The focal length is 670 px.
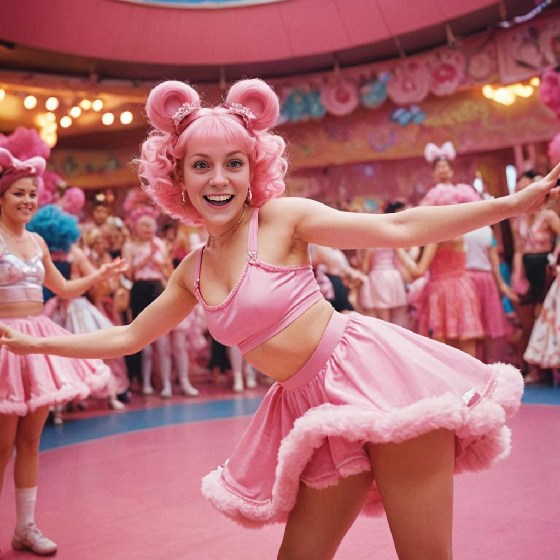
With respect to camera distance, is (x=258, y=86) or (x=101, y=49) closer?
(x=258, y=86)

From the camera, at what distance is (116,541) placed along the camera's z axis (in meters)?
2.84

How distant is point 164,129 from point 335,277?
4130 millimetres

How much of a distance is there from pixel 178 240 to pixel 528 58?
473 cm

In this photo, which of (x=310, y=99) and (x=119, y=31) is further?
(x=310, y=99)

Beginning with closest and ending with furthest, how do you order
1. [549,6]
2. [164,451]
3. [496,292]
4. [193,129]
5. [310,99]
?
[193,129], [164,451], [496,292], [549,6], [310,99]

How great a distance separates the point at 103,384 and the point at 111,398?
126 inches

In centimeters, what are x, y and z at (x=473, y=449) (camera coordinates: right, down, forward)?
(48, 42, 165)

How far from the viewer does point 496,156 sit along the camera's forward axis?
33.5ft

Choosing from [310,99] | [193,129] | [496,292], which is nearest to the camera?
[193,129]

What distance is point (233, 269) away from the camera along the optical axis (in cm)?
171

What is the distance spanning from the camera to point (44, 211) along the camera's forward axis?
16.6ft

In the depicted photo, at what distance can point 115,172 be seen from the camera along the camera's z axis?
455 inches

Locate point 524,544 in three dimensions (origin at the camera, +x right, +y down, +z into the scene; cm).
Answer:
(92, 100, 251)

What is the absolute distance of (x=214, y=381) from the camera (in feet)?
25.1

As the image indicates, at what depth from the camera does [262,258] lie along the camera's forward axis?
5.52 feet

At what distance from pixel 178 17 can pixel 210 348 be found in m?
4.08

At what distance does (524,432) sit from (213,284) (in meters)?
3.21

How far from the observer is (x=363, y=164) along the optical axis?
10.6 meters

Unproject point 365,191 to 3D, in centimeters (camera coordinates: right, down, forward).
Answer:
(138, -142, 1072)

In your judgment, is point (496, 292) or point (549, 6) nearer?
point (496, 292)

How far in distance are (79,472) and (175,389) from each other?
3134mm

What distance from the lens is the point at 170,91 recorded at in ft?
5.79
